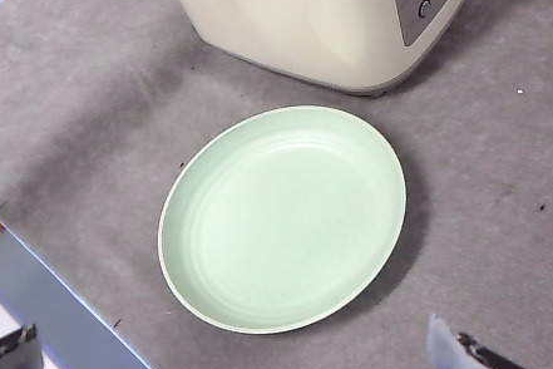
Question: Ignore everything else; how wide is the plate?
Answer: 19.7 cm

